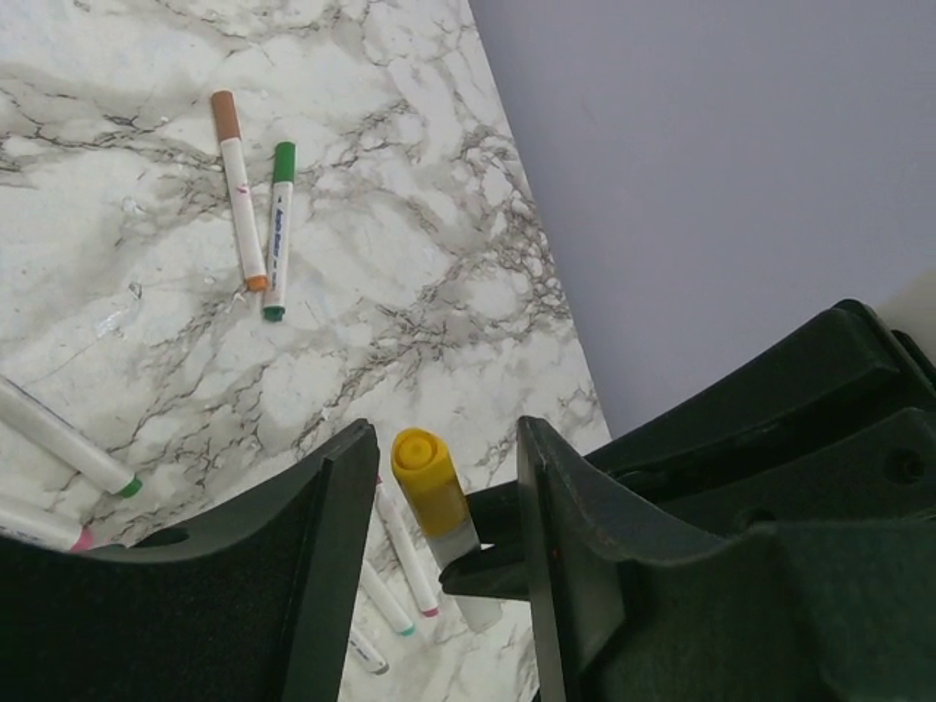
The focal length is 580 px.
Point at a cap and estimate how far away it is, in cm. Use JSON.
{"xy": [424, 468], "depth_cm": 12.1}
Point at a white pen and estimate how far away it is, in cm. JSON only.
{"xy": [424, 595], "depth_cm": 40.6}
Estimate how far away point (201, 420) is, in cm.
30.9
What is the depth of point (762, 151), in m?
0.56
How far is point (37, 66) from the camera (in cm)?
27.7
